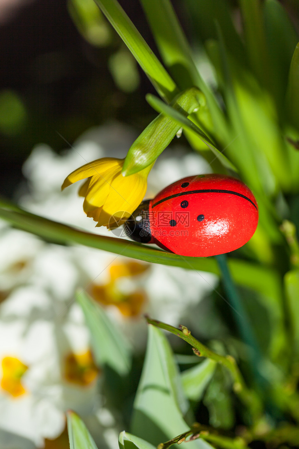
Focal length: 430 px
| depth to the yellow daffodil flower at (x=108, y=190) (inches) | 5.3 |
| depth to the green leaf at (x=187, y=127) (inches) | 4.9 |
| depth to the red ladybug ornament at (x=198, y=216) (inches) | 5.4 |
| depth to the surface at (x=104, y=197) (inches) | 5.3 |
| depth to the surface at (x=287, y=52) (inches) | 7.9 |
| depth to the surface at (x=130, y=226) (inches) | 5.5 |
